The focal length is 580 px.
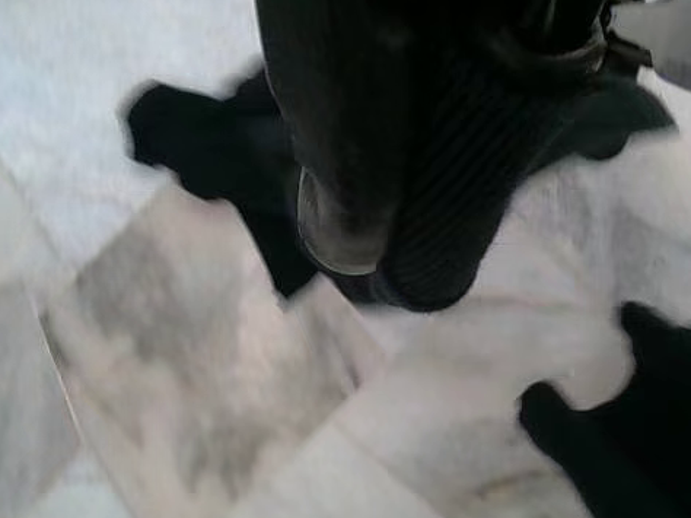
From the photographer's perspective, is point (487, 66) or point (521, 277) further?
point (521, 277)

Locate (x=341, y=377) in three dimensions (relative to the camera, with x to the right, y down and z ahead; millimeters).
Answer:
(-4, 132, 645)

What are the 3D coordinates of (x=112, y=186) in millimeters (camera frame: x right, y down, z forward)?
(-240, -74, 629)

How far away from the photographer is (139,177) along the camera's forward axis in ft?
2.06

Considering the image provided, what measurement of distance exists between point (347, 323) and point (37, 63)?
411 millimetres

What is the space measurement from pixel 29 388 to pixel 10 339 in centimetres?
5.7

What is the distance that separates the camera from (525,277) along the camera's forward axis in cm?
63.4

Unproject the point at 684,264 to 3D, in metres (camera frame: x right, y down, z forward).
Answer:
(0.381, 0.006, 0.630)

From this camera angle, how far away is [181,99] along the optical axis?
1.987ft

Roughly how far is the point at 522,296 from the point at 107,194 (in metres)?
0.46

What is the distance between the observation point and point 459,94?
0.311ft

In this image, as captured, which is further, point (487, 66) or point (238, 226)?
point (238, 226)

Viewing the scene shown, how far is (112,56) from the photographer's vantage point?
620 millimetres

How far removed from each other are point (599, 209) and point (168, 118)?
0.47m

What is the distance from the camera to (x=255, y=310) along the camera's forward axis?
2.100 feet

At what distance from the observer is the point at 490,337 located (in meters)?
0.64

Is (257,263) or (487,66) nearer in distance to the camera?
(487,66)

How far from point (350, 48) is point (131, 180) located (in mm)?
584

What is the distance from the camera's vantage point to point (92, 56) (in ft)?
2.04

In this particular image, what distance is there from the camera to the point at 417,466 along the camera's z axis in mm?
653
